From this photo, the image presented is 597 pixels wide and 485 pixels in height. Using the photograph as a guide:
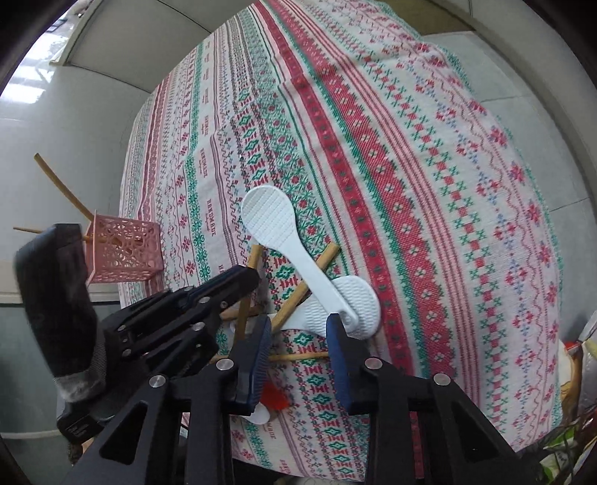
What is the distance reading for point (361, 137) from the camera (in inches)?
5.88

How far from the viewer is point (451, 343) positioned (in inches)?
4.74

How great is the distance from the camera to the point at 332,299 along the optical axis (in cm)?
15.5

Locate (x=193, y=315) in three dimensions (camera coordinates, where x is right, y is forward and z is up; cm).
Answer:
(-6.3, 12.4, -3.1)

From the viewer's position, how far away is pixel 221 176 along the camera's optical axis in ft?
0.708

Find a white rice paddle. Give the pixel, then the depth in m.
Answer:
[269, 216], 0.181 m

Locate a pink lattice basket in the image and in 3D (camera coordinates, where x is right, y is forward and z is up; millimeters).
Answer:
[123, 250], at (-212, 217, 15)

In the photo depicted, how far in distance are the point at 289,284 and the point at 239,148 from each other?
144 millimetres

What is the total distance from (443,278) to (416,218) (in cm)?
4.3

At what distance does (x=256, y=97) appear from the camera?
207mm

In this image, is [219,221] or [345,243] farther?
[219,221]

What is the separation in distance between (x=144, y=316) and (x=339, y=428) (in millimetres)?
176

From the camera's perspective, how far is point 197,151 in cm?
23.5

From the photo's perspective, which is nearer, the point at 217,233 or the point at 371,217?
the point at 371,217

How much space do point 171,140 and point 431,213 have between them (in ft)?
1.228

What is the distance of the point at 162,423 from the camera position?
0.163ft

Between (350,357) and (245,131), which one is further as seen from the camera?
(245,131)

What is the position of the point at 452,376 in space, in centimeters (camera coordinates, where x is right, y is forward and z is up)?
(10.4, 11.8, -7.8)

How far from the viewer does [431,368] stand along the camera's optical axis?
0.126 metres
